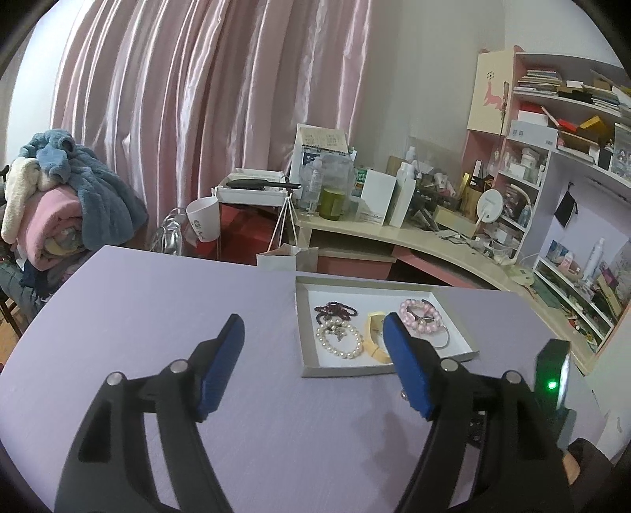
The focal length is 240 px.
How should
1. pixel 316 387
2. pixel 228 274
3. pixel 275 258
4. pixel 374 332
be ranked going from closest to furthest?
pixel 316 387
pixel 374 332
pixel 228 274
pixel 275 258

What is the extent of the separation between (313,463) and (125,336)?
28.5cm

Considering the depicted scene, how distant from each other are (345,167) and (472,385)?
802 millimetres

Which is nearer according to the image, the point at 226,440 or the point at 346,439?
the point at 226,440

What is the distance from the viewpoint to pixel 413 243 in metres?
0.797

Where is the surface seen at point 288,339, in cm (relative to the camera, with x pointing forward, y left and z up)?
(32.2, 3.6, -11.3)

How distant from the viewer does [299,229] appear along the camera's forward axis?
0.755 metres

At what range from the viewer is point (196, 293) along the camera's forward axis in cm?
36.2

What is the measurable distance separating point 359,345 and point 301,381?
101 mm

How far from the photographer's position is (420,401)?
2.68 inches

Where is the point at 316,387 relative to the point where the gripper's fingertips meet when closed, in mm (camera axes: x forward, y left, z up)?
(130, -3, -120)

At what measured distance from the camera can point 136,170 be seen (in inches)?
32.67

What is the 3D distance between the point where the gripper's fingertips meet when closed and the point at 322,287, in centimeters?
30.0

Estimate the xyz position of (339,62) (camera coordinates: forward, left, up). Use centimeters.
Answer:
(80.8, -10.9, 85.9)

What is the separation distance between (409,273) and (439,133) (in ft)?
2.556

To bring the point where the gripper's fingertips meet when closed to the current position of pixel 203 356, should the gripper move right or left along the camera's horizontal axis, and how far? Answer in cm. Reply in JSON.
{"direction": "left", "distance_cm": 4.1}

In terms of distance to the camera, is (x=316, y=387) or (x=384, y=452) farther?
(x=316, y=387)

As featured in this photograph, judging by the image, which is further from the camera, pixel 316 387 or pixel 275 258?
pixel 275 258

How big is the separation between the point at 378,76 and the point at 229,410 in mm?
1257

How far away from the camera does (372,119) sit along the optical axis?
0.969 m

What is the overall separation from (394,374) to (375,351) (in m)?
0.044

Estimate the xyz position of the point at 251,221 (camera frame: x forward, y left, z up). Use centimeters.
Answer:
(80.5, 21.6, 12.4)

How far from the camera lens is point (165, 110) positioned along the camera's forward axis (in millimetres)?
715

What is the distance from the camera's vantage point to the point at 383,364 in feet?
0.988

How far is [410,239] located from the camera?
2.696 feet

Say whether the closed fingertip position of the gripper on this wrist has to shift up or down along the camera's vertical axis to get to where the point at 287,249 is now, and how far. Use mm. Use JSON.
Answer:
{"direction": "up", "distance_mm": 61}

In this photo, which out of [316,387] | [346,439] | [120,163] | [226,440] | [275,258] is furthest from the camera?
[120,163]
